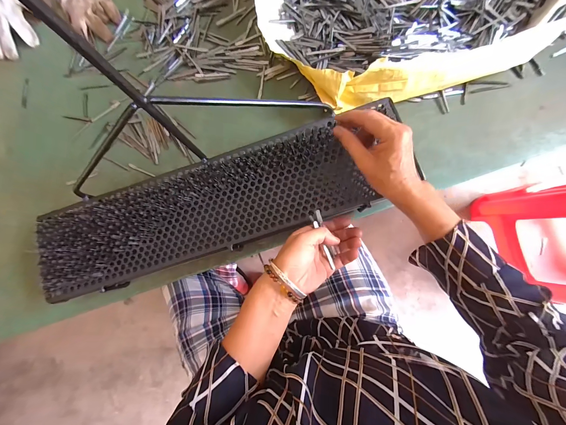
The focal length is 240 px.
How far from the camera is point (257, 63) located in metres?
0.48

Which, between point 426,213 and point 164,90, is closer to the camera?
point 426,213

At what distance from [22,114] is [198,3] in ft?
1.43

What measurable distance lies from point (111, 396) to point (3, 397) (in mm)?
551

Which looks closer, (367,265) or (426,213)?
(426,213)

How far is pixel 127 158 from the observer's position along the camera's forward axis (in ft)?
1.55

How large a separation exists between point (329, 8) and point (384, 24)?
0.11 meters

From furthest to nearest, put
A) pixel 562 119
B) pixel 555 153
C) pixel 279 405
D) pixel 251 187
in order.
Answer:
pixel 555 153
pixel 562 119
pixel 251 187
pixel 279 405

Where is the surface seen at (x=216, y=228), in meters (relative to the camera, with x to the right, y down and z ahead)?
(-0.102, 0.025, 0.374)

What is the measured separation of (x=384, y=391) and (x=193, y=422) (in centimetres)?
19.8

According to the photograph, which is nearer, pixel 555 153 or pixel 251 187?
pixel 251 187

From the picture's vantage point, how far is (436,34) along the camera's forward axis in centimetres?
41.9

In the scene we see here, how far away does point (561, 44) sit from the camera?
1.412 feet

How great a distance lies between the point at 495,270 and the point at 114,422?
1.48 meters

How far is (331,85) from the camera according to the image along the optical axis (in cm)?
38.9

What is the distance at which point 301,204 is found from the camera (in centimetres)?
36.6

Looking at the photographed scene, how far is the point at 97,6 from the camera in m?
0.52

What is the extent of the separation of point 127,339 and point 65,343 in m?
0.33

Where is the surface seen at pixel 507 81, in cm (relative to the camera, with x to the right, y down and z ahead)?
(40.0, -23.4, 43.6)

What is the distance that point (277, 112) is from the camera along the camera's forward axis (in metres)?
0.47

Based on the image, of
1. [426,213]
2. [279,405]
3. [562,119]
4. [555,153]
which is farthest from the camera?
[555,153]

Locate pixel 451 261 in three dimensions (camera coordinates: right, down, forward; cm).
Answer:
(19.9, 5.8, 28.9)

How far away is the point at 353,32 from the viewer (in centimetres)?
42.9
